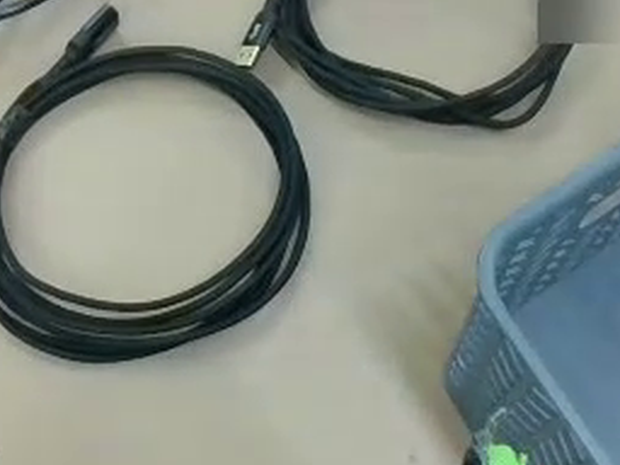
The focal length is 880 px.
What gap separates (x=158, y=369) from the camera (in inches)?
15.31

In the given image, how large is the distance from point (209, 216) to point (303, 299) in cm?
6.1

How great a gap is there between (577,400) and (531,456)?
72 mm

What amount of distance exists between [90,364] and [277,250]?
0.100 meters

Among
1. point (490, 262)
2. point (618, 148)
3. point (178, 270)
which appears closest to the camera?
point (490, 262)

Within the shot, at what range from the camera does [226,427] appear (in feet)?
1.247

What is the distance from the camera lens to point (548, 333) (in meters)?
0.399

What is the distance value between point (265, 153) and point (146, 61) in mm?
79

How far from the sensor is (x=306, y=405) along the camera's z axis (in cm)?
38.6

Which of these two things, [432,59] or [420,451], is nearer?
[420,451]

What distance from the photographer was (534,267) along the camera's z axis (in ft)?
1.148

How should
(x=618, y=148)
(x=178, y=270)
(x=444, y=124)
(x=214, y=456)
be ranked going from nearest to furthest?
(x=618, y=148) → (x=214, y=456) → (x=178, y=270) → (x=444, y=124)

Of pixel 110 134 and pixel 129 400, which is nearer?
pixel 129 400

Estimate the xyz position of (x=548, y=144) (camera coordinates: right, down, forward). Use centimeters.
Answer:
(12.4, -4.5, 44.3)

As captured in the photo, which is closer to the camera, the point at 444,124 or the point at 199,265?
the point at 199,265

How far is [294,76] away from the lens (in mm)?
452

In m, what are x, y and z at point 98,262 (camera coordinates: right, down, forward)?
(-0.100, 0.014, 0.406)

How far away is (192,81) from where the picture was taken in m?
0.448

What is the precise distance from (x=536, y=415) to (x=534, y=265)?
70mm

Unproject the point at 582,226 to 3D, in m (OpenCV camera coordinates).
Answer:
(0.109, -0.002, 0.340)

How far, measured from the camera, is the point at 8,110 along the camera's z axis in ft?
1.439

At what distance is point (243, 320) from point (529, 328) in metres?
0.132

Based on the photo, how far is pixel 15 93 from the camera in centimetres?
44.3
